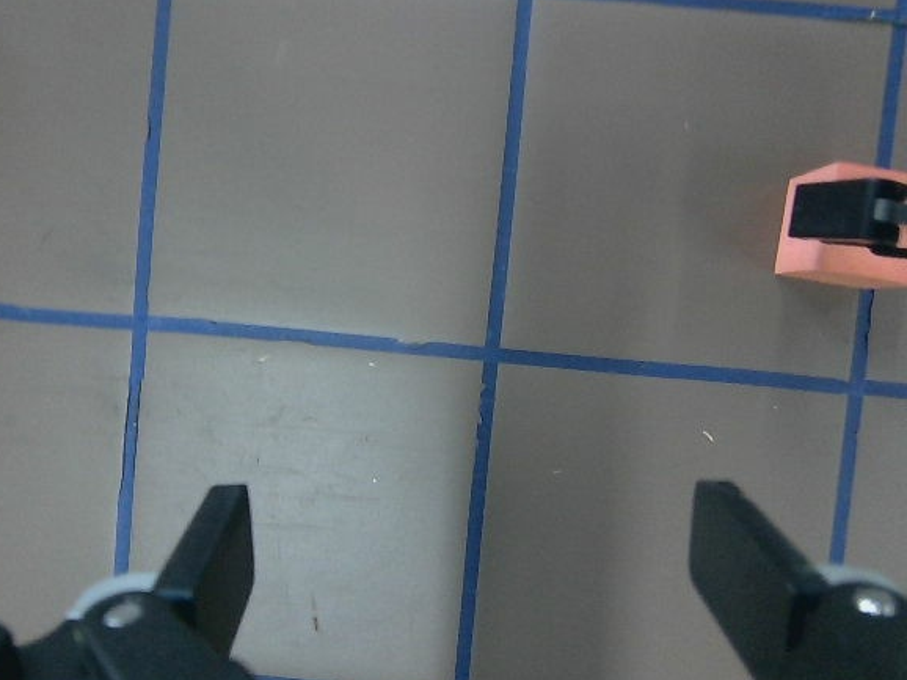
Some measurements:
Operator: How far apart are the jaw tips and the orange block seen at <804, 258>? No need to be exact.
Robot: 0.38 m from the fingertips.
